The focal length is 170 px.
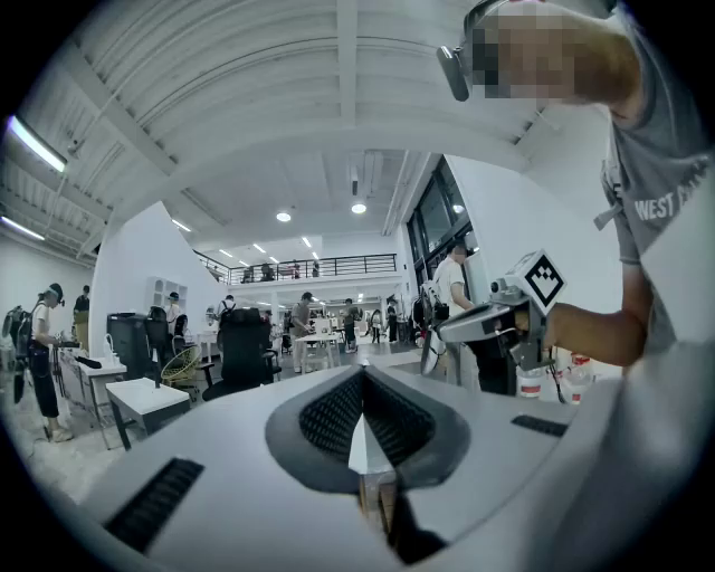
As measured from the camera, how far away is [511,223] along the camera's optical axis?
1.656 meters

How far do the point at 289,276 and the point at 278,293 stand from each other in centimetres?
82.2

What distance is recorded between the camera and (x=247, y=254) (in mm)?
6768

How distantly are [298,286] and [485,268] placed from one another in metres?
5.946

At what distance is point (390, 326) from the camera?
5.802m

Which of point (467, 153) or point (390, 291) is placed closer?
point (467, 153)

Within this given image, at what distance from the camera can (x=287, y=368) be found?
324.9cm

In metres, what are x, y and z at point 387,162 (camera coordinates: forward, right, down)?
(4.145, 0.789, -3.509)

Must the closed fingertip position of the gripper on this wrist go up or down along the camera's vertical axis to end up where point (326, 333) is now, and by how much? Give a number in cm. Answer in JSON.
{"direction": "down", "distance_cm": 65.3}

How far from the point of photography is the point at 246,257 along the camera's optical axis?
6.752 metres

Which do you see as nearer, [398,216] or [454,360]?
[454,360]

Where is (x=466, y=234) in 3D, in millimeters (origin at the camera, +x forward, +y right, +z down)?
(3082, 2223, -1073)

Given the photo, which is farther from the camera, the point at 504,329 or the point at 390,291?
the point at 390,291

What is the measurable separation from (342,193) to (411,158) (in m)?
2.668

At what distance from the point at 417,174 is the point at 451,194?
119.1cm

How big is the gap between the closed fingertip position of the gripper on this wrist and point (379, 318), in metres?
6.205

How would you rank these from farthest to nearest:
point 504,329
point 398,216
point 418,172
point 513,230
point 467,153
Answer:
point 398,216 > point 418,172 > point 513,230 > point 467,153 > point 504,329

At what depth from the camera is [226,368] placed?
49.40 inches

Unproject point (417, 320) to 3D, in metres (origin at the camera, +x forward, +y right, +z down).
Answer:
(4.621, 1.654, 0.988)

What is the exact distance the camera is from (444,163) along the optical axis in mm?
3327

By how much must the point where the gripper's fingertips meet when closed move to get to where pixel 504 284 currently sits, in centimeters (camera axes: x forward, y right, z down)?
(10.4, 21.6, -5.5)

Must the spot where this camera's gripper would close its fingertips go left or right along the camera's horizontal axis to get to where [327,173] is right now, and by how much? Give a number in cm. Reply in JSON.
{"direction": "left", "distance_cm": 98.0}

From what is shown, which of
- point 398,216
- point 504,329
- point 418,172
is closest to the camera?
point 504,329

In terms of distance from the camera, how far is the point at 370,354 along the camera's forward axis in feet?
13.710

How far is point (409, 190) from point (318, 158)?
280.1 cm

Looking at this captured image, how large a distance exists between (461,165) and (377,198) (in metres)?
3.577

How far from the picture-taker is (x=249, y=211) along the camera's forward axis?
542.1 cm
